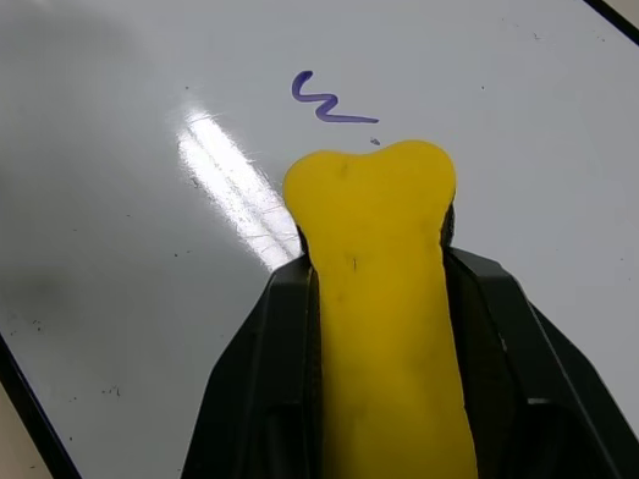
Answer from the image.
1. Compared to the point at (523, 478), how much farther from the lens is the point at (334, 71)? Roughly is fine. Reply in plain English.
The point at (334, 71) is farther from the camera than the point at (523, 478) by 9 cm.
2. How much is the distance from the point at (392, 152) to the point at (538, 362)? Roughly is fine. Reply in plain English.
The point at (392, 152) and the point at (538, 362) are 5 cm apart.
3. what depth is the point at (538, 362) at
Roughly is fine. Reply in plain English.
Seen from the camera, the point at (538, 362) lies at a depth of 6 cm.
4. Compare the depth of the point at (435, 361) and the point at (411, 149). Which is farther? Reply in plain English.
Of the point at (435, 361) and the point at (411, 149), the more remote from the camera is the point at (411, 149).
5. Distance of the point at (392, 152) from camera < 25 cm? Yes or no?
Yes
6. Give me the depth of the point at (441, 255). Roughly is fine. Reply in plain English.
The z-distance from the camera to the point at (441, 255) is 9 cm.
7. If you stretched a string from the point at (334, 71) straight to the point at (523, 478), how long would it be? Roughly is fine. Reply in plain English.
As the crow flies, the point at (334, 71) to the point at (523, 478) is 13 cm.
